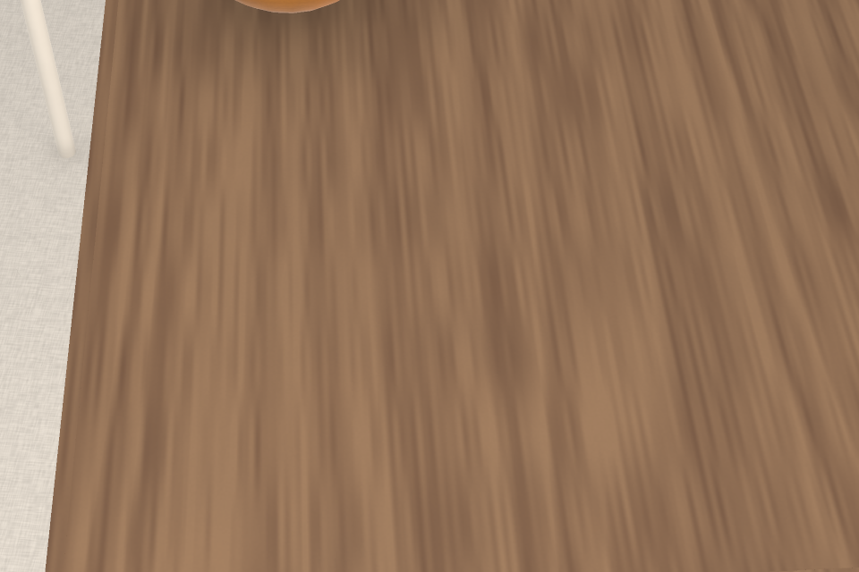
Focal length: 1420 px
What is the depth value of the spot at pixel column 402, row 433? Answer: 13.6 inches
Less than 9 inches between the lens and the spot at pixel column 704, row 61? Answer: no
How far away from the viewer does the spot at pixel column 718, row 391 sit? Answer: 14.0 inches
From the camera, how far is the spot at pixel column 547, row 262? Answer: 15.0 inches
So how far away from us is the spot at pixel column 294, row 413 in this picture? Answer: 13.7 inches
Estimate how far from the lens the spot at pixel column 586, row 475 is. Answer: 13.4 inches
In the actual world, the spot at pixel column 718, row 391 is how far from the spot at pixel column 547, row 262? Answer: 2.3 inches
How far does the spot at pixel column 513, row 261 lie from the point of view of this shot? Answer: 15.0 inches
